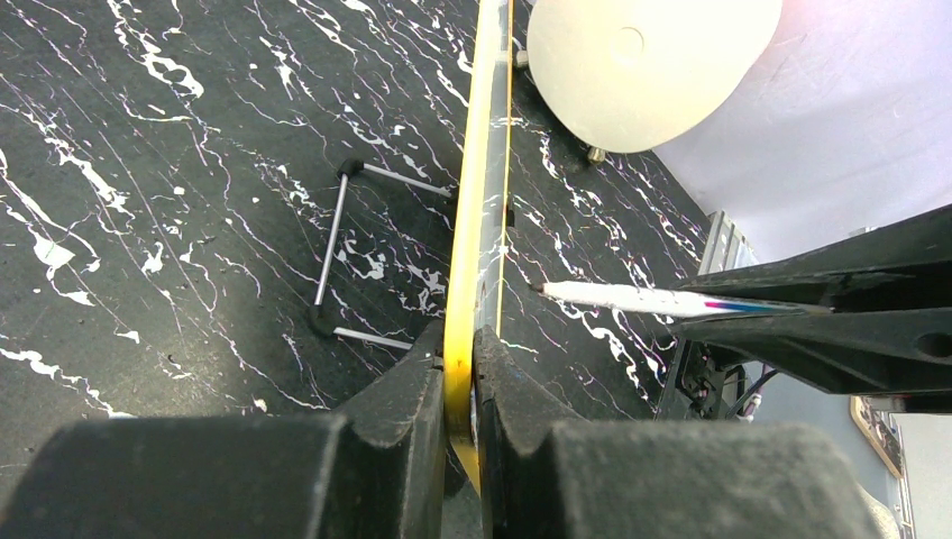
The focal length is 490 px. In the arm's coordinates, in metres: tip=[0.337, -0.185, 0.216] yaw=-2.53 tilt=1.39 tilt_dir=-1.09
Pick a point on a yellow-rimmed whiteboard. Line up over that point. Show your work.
Yellow-rimmed whiteboard: at (474, 302)
Going straight down, the gripper lands at: (275, 426)
Error right in the picture ≈ -0.013 m, ignoring height (the point only appears right of the landing spot because of the viewpoint)
Error up in the picture ≈ -0.003 m
Picture right, in the arm's axes = (cos(yaw), sin(yaw)) = (cos(-2.53), sin(-2.53)) = (-0.819, -0.574)
Picture up, in the arm's axes = (-sin(yaw), cos(yaw)) = (0.574, -0.819)
Move = error right × picture right + error up × picture up = -0.013 × (-0.819, -0.574) + (-0.003) × (0.574, -0.819) = (0.009, 0.010) m
New position = tip + move = (0.337, -0.185) + (0.009, 0.010) = (0.346, -0.175) m
Distance to move = √(0.009² + 0.010²) = 0.013 m
Lined up to begin with (within 0.02 m)? 0.013 < 0.02, so yes
